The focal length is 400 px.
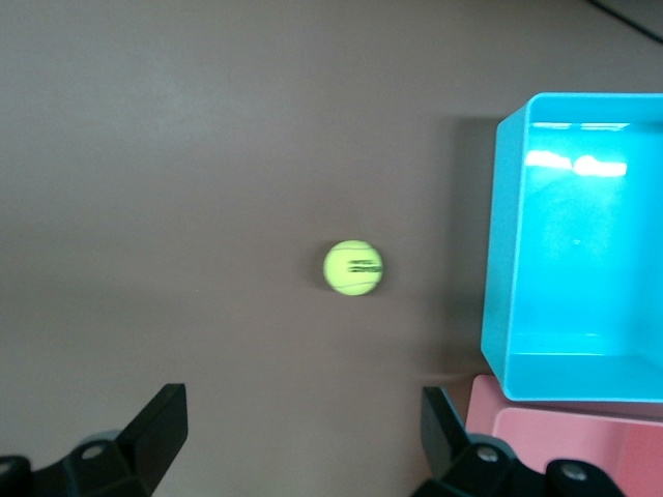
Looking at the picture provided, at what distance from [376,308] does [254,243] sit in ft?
0.581

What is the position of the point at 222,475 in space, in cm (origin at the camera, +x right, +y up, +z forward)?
(-15.5, -31.3, 55.1)

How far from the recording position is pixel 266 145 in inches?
19.41

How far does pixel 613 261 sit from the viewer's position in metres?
0.508

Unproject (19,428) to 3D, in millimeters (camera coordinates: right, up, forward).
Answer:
(-431, -244, 545)

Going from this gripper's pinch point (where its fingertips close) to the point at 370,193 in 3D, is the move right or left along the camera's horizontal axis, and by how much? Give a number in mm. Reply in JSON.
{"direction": "right", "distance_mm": 56}

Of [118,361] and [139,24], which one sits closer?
[139,24]

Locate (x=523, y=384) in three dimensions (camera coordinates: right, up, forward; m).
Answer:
(0.215, -0.152, 0.451)

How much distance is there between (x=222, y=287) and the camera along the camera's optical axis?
517mm

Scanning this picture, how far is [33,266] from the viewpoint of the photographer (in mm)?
515

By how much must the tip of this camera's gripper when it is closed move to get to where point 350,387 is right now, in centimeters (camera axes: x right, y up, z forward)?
(3.3, -12.4, 37.0)

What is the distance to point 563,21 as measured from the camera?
470 millimetres

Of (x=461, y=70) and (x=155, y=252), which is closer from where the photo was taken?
(x=461, y=70)

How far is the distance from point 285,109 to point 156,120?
15.9cm

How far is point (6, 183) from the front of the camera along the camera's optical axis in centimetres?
50.2

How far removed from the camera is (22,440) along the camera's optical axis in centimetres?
54.7

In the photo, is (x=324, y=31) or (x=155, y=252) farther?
(x=155, y=252)

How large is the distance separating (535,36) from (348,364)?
0.466 m

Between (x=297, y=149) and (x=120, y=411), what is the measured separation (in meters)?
0.425

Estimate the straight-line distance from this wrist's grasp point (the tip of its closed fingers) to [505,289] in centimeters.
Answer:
33.9

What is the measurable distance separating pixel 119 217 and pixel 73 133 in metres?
0.117

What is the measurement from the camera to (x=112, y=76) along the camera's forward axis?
1.585ft

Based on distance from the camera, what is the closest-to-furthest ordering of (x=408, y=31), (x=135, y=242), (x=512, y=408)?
(x=512, y=408)
(x=408, y=31)
(x=135, y=242)

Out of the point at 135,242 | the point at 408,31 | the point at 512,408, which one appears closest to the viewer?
the point at 512,408

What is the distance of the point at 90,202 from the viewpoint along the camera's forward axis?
19.83 inches

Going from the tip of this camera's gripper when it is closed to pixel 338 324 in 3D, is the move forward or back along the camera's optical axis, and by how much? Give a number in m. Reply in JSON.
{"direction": "forward", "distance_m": 0.359}

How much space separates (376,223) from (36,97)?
44.6 centimetres
